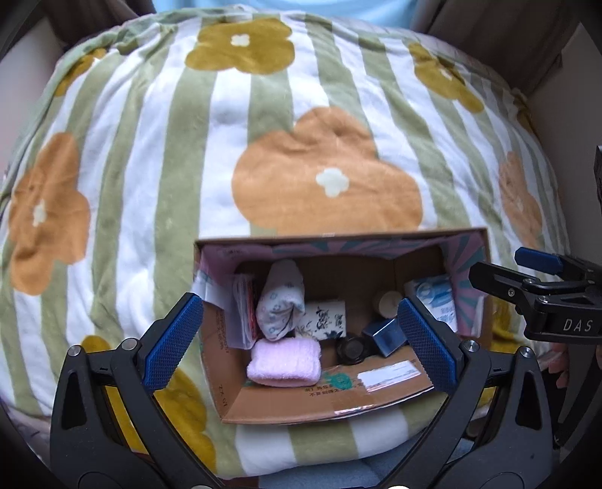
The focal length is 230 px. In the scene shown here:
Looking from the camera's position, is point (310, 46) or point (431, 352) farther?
point (310, 46)

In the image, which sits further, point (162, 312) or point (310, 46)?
point (310, 46)

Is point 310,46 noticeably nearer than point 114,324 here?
No

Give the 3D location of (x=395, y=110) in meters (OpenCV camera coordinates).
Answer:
(0.209, -0.283, 0.411)

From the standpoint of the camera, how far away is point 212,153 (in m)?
0.310

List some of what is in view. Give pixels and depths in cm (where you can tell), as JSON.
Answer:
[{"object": "open cardboard box", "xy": [286, 408]}, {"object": "white patterned sock", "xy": [280, 303], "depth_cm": 24.0}, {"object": "tissue pack", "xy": [326, 320]}, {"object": "dark blue small box", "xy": [384, 337], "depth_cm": 26.3}, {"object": "beige round jar", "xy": [388, 301], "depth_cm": 28.4}, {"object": "red-white packet", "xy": [245, 305], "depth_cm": 24.7}]

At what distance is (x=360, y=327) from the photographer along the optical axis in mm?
291

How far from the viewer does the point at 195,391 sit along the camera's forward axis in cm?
23.5

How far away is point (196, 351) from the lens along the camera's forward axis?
252mm

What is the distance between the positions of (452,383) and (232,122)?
1.277 feet

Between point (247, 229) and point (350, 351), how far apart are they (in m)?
0.205

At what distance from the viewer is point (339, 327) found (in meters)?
0.277

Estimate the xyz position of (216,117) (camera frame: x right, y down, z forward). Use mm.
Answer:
(-131, -200, 318)

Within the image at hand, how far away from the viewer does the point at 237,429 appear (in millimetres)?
229

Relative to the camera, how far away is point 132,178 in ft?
0.922

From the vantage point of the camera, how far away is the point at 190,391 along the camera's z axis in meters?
0.234

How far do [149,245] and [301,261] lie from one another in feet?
0.679

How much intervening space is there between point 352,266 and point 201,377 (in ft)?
0.831
